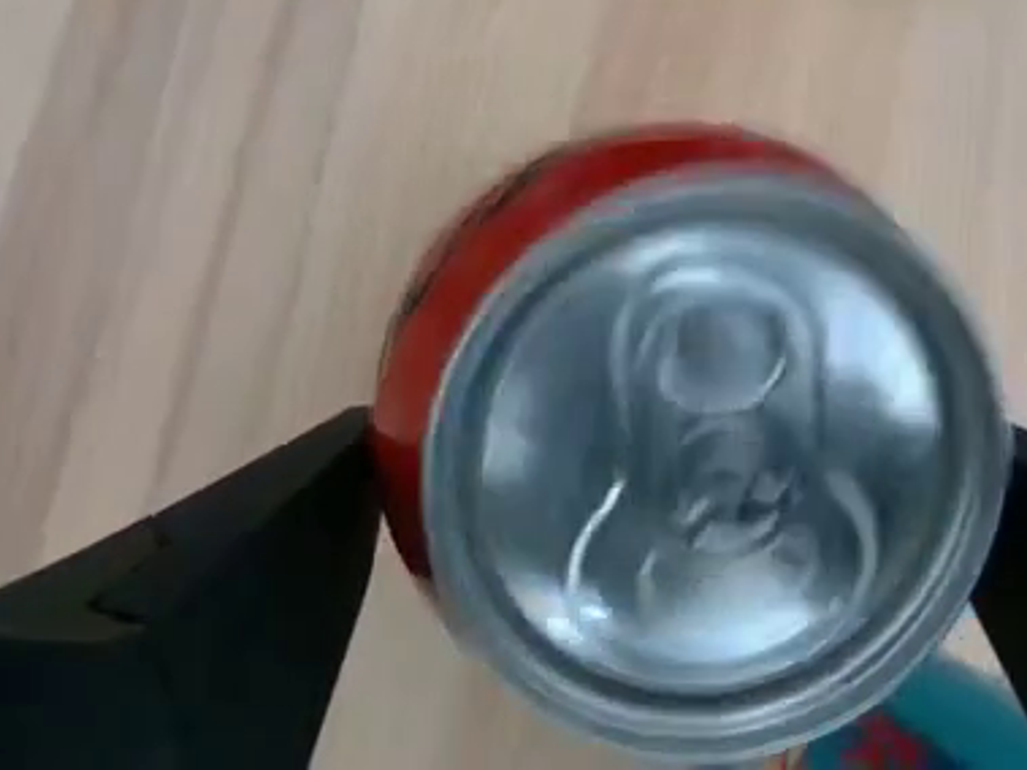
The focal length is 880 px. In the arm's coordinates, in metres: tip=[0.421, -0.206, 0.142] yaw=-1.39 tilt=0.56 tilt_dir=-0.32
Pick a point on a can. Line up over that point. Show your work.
Can: at (695, 443)
Going straight down, the gripper lands at: (668, 438)
Offset right in the picture: about -0.008 m (as if seen from straight overhead; perspective puts the point's pixel right of the landing spot)
Offset up in the picture: about 0.000 m
Picture right, in the arm's axes = (cos(yaw), sin(yaw)) = (cos(-1.39), sin(-1.39)) = (0.180, -0.984)
Picture up, in the arm's axes = (-sin(yaw), cos(yaw)) = (0.984, 0.180)
Move = offset right * picture right + offset up * picture up = -0.008 * (0.180, -0.984) + 0.000 * (0.984, 0.180) = (-0.001, 0.008) m
Goal = tip + move = (0.421, -0.206) + (-0.001, 0.008) = (0.420, -0.198) m
Length of the move = sqrt((-0.001)^2 + 0.008^2) = 0.008 m
Lined up before the move (within 0.02 m)? 0.008 < 0.02, so yes
